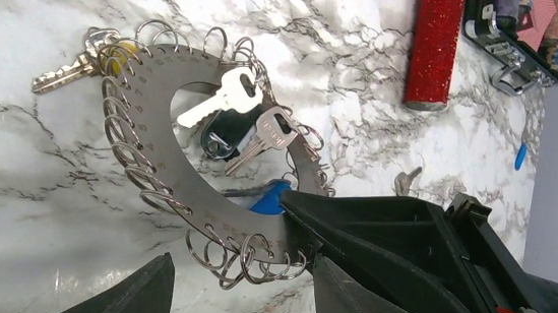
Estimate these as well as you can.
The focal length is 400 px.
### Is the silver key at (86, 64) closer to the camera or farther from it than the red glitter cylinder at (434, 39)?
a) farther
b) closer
b

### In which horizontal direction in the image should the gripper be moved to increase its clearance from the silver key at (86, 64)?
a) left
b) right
b

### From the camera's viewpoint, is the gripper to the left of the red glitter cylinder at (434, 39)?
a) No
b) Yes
b

